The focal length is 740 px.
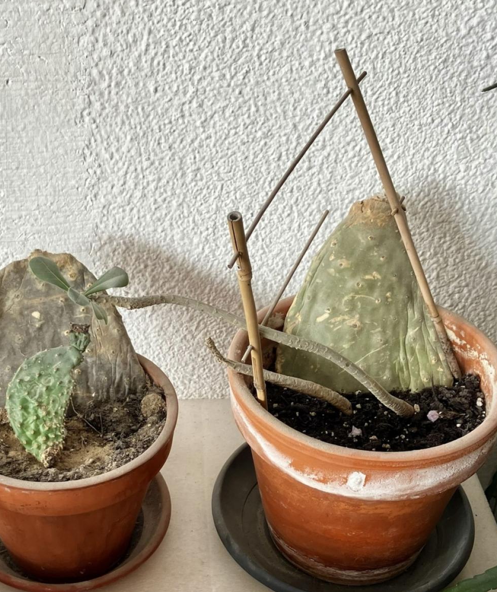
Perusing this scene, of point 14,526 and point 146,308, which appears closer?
point 14,526

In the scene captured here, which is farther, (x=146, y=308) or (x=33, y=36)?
(x=146, y=308)

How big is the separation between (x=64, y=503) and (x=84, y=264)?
28cm

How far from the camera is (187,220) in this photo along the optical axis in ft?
2.75

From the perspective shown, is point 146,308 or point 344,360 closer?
point 344,360

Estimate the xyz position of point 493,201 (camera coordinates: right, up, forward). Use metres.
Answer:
(0.28, 0.11, 0.87)

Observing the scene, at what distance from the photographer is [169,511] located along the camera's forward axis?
811mm

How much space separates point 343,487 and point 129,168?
0.41 meters

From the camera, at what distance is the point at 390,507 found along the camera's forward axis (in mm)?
663

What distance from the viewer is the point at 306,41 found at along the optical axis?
752mm

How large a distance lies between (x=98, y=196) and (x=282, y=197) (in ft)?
0.67

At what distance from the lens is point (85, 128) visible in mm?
774

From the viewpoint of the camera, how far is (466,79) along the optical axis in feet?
2.60

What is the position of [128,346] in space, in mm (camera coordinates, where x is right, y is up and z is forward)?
(-127, -54, 775)

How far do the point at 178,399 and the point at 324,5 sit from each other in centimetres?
51

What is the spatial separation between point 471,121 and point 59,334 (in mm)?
499

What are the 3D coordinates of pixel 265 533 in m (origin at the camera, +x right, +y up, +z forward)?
(0.02, -0.26, 0.81)

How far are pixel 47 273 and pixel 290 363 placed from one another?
10.8 inches

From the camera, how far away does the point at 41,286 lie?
76 cm

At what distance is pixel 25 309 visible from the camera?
2.49ft

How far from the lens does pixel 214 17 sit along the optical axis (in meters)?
0.73
